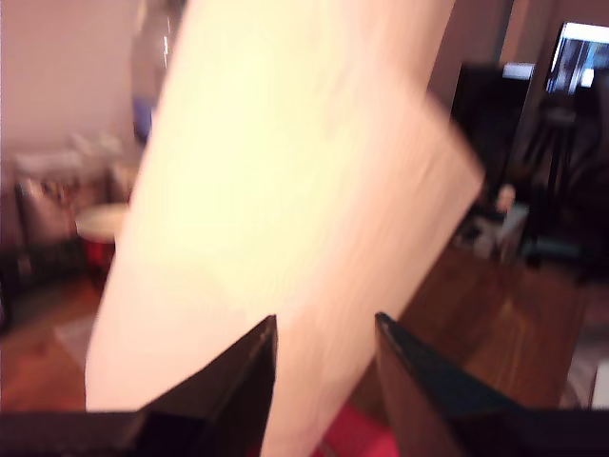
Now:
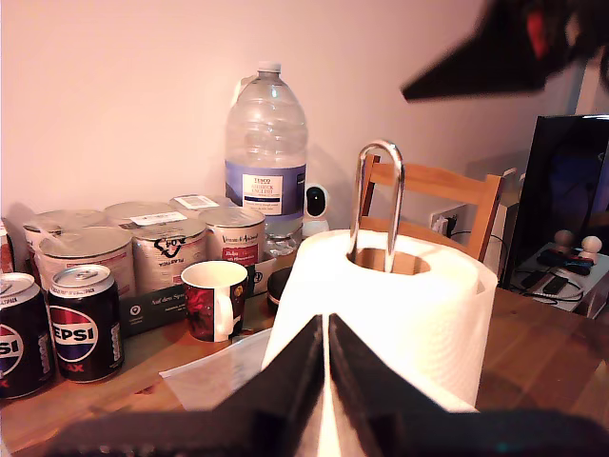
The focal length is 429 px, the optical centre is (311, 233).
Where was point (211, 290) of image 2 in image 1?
[111, 237]
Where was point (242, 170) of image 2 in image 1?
[151, 107]
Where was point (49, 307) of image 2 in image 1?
out of view
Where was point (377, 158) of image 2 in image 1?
hidden
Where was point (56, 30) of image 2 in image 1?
out of view
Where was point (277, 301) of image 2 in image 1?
hidden
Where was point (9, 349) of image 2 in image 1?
out of view
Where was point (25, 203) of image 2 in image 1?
out of view
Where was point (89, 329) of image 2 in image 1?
out of view
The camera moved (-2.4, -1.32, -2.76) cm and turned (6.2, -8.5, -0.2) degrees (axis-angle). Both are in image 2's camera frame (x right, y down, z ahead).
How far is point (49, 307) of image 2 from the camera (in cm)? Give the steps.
Match in image 1: out of view, so can't triangulate
Estimated depth ≈ 43.3 cm
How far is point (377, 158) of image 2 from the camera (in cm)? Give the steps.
Match in image 1: hidden, so can't triangulate
Estimated depth ≈ 100.3 cm
